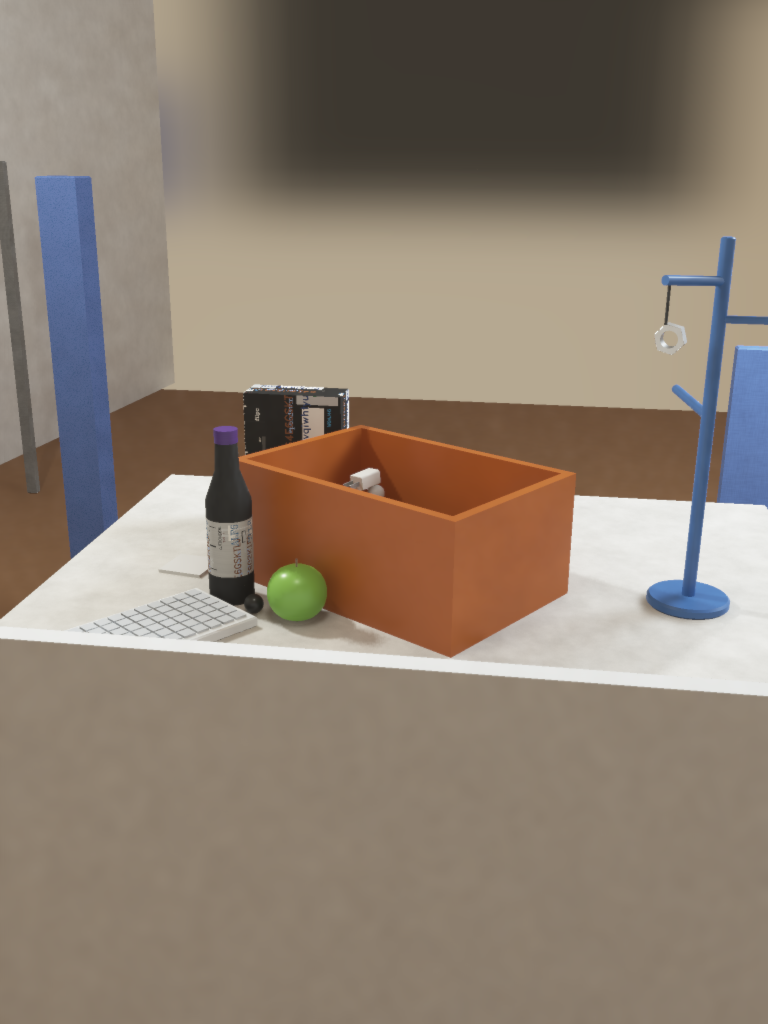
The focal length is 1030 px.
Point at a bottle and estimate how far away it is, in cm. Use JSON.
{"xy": [229, 524], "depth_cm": 131.8}
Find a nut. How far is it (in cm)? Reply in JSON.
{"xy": [663, 345], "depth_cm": 121.4}
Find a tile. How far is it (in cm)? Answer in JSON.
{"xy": [186, 566], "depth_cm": 147.1}
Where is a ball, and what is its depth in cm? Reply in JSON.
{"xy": [253, 603], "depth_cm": 131.9}
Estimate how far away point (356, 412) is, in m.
5.654
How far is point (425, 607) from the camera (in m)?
1.227
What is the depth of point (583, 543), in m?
1.588
